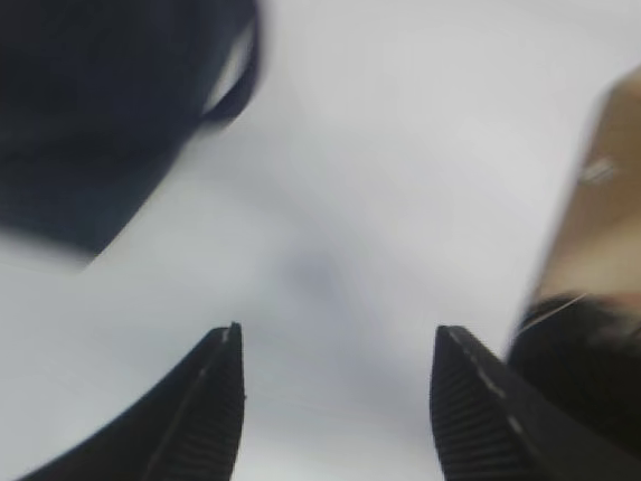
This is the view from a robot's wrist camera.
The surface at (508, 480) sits 76 millimetres from the camera.
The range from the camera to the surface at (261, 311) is 350 millimetres.
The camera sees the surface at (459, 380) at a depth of 98 millimetres.
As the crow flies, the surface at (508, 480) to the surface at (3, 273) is 362 millimetres.
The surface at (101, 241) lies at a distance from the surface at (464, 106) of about 269 millimetres.
